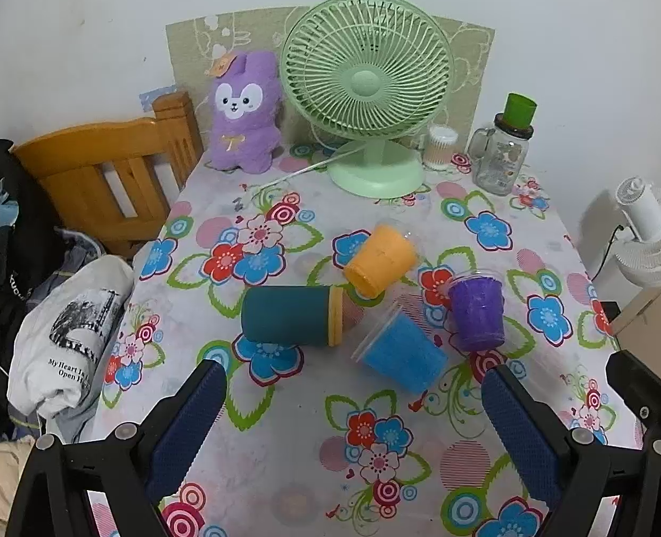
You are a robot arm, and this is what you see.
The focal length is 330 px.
> camera to the orange cup near column 381, row 260 longer than camera to the blue cup near column 401, row 358?
yes
> The purple plush rabbit near column 243, row 113 to the flowered cloth near column 296, row 432, how far? Round it. Tell me briefly.
Around 49 cm, point to point.
> Tell me how far into the scene the spot at column 446, row 121 sits, measured from the camera. Round it. Tell me briefly.
It's about 59 cm away.
> I need to know which of the purple cup near column 477, row 311 and the swab tub near column 441, row 146 is farther from the camera. Tell me briefly.
The swab tub is the more distant one.
> Which one's further back, the purple plush rabbit near column 243, row 113 or the green desk fan near column 368, row 91? Tell me briefly.
the purple plush rabbit
> Let me know the depth of the spot at column 410, row 375. Round it. Tell me briefly.
Around 30 cm.
> Of the spot at column 558, row 248 and the flowered cloth near column 296, row 432, which lies nearer to the camera? Tell me briefly.
The flowered cloth near column 296, row 432 is the nearer one.
